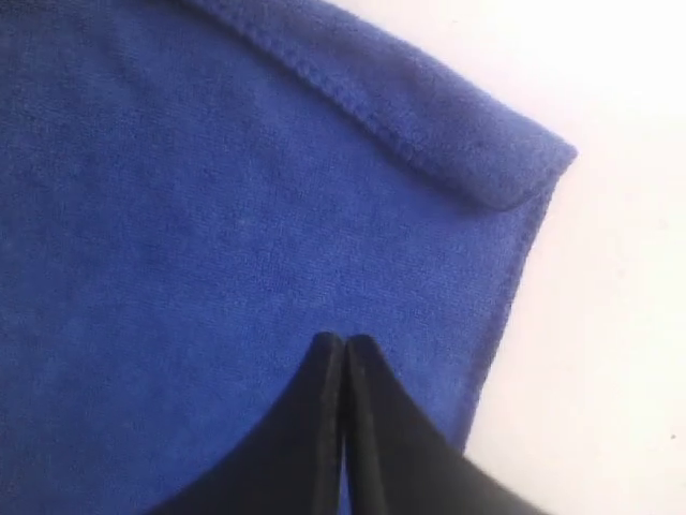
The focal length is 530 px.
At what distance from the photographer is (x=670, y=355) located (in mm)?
213

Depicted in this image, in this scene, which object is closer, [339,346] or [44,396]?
[339,346]

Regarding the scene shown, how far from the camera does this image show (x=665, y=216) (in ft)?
0.669

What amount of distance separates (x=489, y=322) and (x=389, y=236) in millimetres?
52

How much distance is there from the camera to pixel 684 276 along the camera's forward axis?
20.8cm

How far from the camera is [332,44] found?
0.605ft

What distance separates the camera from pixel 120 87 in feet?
0.591

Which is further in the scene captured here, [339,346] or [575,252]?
[575,252]

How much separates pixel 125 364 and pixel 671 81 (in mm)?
225

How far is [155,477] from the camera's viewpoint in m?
0.200

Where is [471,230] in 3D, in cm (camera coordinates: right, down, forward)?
(4.9, -0.2, 19.8)

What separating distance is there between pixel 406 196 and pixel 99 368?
128 mm

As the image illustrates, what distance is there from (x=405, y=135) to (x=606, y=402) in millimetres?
134

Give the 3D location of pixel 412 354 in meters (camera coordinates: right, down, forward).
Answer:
(0.027, 0.046, 0.203)

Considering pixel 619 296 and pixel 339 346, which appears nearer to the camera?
pixel 339 346

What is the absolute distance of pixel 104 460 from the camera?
0.198 m

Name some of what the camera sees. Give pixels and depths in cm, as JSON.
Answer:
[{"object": "stitched hem", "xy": [322, 79], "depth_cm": 18.5}]

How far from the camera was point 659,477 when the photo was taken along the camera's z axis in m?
0.221
